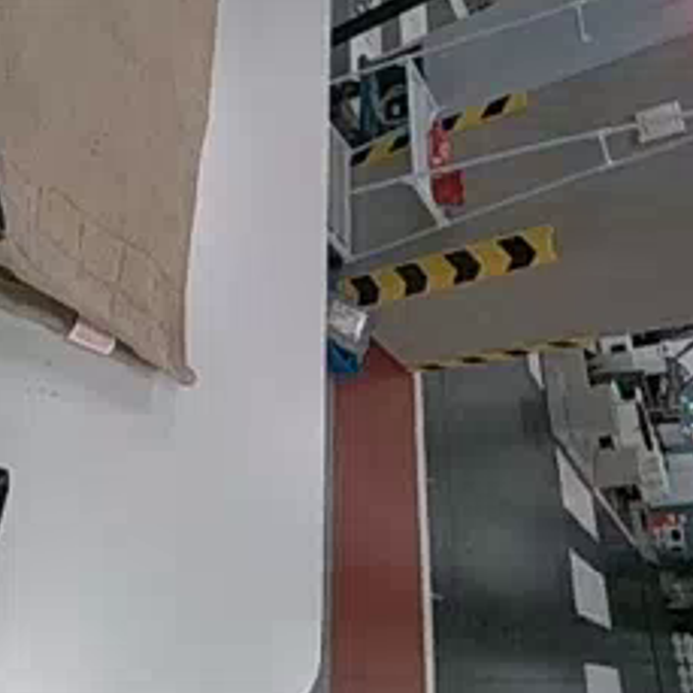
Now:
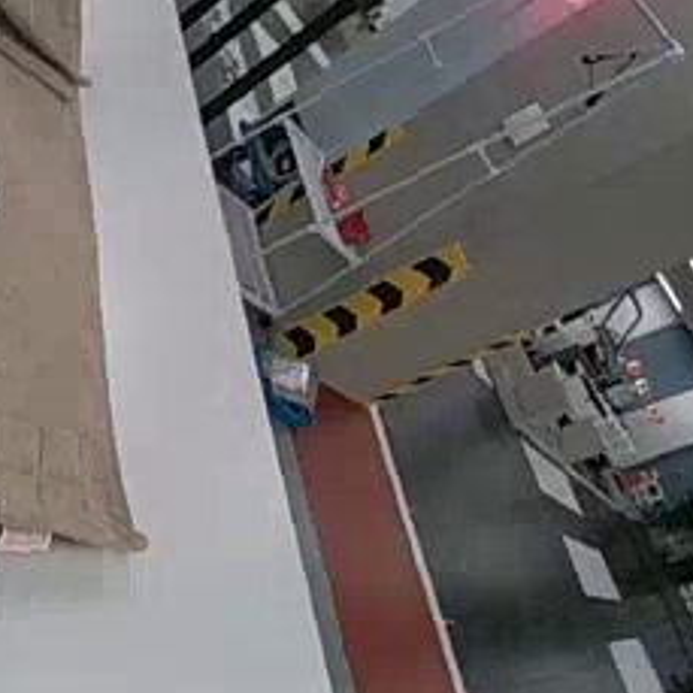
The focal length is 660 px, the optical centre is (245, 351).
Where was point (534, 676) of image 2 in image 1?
[503, 671]
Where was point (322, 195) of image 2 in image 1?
[425, 148]
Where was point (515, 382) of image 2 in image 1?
[568, 391]
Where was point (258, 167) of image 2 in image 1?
[367, 107]
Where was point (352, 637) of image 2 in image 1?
[340, 582]
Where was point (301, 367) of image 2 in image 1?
[358, 316]
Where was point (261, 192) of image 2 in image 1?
[364, 133]
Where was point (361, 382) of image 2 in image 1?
[413, 347]
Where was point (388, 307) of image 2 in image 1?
[462, 277]
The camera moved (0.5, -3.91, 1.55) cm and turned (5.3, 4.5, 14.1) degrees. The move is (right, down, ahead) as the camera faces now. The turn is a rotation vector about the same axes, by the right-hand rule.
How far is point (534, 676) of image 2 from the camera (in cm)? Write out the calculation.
Match in image 1: (503, 671)
Lens distortion: small
Without the rotation = (503, 671) rotated by (-5.3, -4.5, -14.1) degrees = (533, 669)
Disparity in y = 669 - 676 = -7 px, too small to triangulate
Depth ~ 358.4 cm
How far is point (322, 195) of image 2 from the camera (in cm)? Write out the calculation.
Match in image 1: (425, 148)
Lens distortion: small
Without the rotation = (425, 148) rotated by (-5.3, -4.5, -14.1) degrees = (322, 185)
Disparity in y = 185 - 195 = -10 px
Pixels from centre = 185 - 351 = -166 px
Depth = (focal length * move down - pixels from centre * move ahead) / disparity = (660 * (-3.91) - (-166) * 1.55) / (-10) = (-2580.6 - (-257.3)) / (-10) = -2323.3 / (-10) = 232.3 cm
